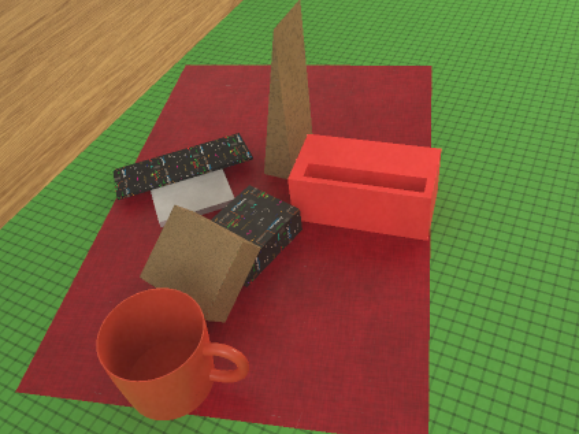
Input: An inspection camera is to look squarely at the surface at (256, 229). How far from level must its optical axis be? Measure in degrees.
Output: 90
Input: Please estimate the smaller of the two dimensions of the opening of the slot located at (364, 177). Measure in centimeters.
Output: 2.1
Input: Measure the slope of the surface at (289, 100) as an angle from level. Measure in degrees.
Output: 89
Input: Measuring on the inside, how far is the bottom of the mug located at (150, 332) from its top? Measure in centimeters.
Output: 7.2
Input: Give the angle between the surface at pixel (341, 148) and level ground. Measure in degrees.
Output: 0
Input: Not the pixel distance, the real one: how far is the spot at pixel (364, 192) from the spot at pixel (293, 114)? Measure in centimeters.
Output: 13.1
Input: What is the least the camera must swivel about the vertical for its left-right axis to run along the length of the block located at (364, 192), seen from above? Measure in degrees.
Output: 17
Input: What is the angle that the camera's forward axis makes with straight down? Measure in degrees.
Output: 44
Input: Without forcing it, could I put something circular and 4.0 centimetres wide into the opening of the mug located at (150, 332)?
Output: yes
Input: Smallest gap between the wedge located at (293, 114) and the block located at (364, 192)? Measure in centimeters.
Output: 1.7
